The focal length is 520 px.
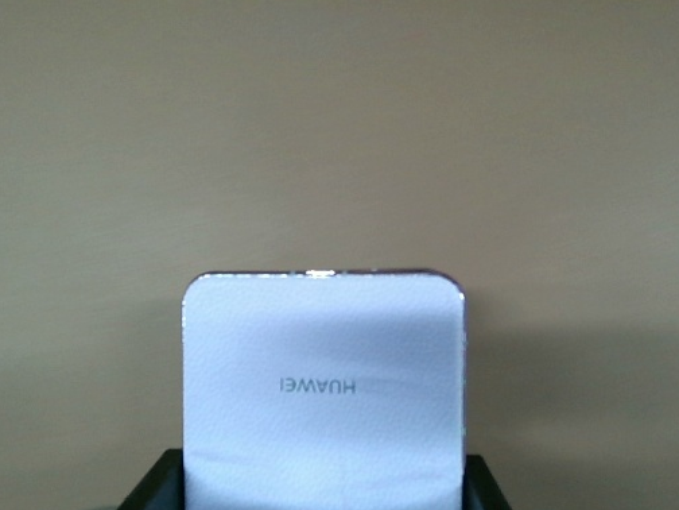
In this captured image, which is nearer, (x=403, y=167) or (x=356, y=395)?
(x=356, y=395)

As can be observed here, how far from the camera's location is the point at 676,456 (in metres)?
0.178

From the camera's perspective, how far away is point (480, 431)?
0.184 m

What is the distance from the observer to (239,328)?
138mm

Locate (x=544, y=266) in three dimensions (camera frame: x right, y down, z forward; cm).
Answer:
(7.6, 0.4, 18.9)

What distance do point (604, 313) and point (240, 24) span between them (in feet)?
0.587

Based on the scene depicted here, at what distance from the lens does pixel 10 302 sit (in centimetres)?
20.6

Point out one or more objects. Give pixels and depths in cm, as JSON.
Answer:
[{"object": "phone", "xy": [325, 413], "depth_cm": 13.3}]

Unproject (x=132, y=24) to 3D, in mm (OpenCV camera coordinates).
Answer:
(-82, -92, 216)

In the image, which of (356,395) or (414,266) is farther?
(414,266)

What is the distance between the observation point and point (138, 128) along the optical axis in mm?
210

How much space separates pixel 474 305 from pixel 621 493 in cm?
8.6

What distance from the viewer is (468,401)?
185 mm

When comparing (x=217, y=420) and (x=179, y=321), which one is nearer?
(x=217, y=420)

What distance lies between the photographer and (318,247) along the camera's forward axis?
197 mm

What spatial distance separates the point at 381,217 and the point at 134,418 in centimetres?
12.1

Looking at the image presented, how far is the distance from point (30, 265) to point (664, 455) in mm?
249

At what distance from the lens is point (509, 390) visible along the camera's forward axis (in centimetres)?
18.5
